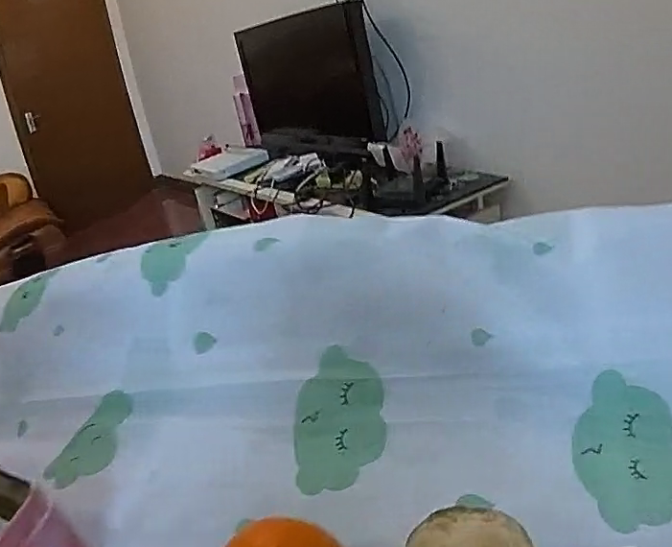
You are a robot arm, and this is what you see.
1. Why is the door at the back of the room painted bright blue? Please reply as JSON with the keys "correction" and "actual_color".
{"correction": "The door is not bright blue.", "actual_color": "brown"}
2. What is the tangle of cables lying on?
The cables are lying on the low stand in front of the television.
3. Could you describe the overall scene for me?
This is an indoor room with pale walls, where a white sheet-like surface printed with green sleepy cloud-like faces fills the foreground, with a round orange item and a pale rounded item at the bottom edge. Behind it, a low stand is cluttered with cables and assorted items beneath a dark screen. A door and part of a brown seat-like piece of furniture are visible on the left.
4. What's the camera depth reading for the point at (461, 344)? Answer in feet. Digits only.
0.8
